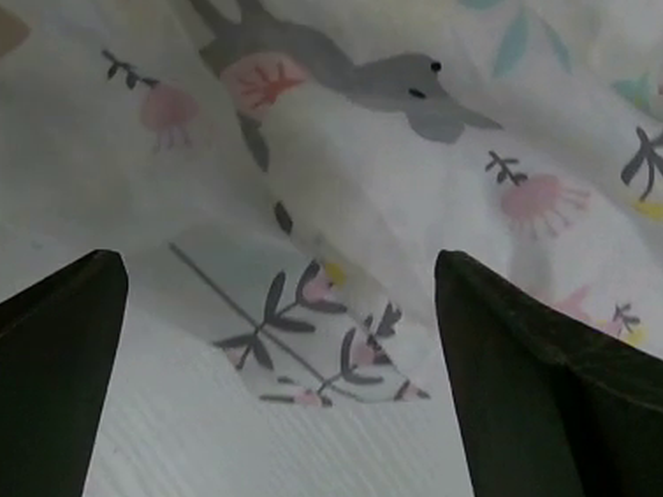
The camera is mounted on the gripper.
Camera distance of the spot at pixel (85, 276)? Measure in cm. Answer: ~12.6 centimeters.
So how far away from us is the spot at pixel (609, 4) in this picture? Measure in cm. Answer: ~20.3 centimeters.
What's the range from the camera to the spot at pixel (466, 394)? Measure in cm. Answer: ~13.1 centimeters.
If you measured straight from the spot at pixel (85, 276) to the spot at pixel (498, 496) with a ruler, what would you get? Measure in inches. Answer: ~3.2 inches.
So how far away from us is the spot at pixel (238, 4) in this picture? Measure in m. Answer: ~0.178 meters.
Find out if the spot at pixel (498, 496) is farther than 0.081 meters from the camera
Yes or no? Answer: Yes.
